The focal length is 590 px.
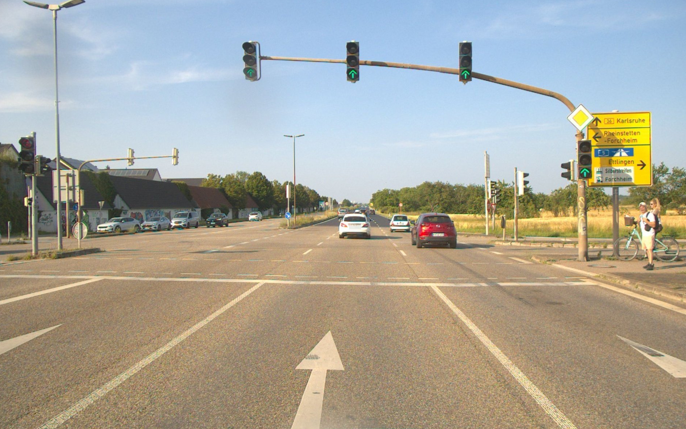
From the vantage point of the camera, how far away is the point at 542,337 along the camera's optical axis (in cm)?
776

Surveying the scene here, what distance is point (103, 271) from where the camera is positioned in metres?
15.4

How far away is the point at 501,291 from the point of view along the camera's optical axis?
12.2 meters

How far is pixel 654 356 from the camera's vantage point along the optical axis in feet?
21.6

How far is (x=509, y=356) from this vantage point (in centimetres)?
660

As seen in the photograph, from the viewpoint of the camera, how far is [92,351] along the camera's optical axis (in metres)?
6.58

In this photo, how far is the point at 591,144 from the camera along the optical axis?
18.6 meters

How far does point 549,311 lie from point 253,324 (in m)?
4.91

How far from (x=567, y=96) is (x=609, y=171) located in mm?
2704

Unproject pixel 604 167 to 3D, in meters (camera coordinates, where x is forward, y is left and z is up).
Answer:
(18.55, -8.32, 1.42)

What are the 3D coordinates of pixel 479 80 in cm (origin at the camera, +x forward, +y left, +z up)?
(1814, -422, 397)

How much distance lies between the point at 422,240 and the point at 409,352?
724 inches

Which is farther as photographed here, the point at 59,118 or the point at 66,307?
the point at 59,118

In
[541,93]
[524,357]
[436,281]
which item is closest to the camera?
[524,357]

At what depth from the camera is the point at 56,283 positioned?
12.6m

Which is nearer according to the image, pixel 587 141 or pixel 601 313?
pixel 601 313

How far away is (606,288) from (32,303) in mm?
11118

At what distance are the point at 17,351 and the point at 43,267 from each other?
1088 centimetres

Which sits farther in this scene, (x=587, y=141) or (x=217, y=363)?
(x=587, y=141)

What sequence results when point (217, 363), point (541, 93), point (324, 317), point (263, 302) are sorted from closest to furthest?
point (217, 363) < point (324, 317) < point (263, 302) < point (541, 93)

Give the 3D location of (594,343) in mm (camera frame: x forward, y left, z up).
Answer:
(7354, -3163, -1541)

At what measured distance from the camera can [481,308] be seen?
9982 mm

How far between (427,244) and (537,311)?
1560cm
